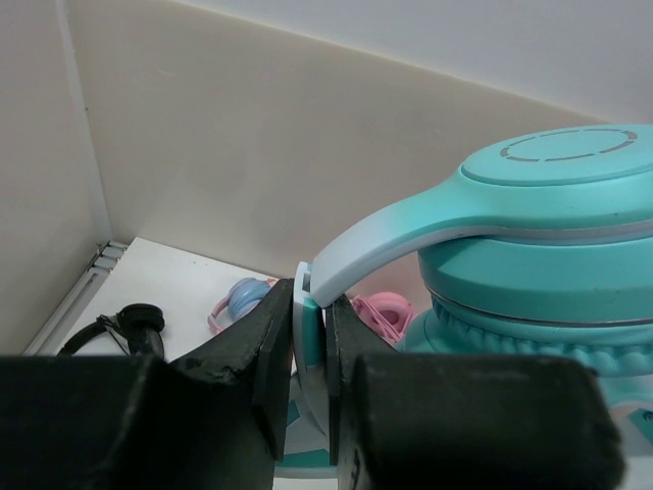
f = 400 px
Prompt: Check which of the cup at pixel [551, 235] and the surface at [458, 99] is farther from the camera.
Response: The surface at [458, 99].

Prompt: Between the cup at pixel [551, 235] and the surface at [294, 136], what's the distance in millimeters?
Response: 563 millimetres.

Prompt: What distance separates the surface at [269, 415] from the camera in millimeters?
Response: 86 millimetres.

